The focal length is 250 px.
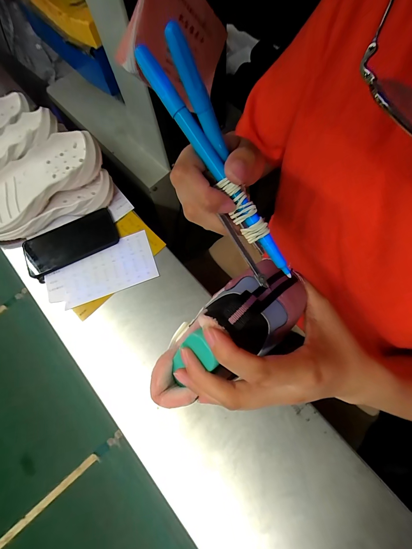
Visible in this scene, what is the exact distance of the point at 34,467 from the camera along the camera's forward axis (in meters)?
0.386

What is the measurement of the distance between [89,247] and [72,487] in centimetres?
37.1

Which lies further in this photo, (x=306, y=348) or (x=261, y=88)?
(x=261, y=88)

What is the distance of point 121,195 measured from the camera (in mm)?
483

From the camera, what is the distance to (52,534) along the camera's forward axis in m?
0.356

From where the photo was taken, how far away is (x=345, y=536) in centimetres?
32.4

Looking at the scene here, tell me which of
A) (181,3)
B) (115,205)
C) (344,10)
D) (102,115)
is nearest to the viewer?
(344,10)

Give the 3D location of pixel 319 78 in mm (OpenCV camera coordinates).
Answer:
(109, -187, 240)

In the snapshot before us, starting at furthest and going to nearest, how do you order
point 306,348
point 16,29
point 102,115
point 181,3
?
point 16,29, point 102,115, point 181,3, point 306,348

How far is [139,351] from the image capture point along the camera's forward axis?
0.397 m

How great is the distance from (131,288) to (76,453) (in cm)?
26.6

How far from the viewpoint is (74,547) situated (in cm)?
35.2

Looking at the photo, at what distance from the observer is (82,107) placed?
576mm

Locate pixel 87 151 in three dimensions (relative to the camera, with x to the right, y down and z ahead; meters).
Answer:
(-0.195, -0.201, 0.410)

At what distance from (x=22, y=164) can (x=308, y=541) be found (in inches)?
27.97

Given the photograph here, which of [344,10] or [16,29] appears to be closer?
[344,10]

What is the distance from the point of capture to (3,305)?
459 millimetres

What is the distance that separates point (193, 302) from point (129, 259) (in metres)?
0.139

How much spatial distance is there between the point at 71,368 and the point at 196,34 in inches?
21.07

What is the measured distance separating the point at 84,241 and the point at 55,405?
0.275 m

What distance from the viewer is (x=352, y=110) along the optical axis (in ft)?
0.726

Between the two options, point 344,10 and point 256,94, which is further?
point 256,94

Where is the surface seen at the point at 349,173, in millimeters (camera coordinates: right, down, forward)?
(136, -96, 238)
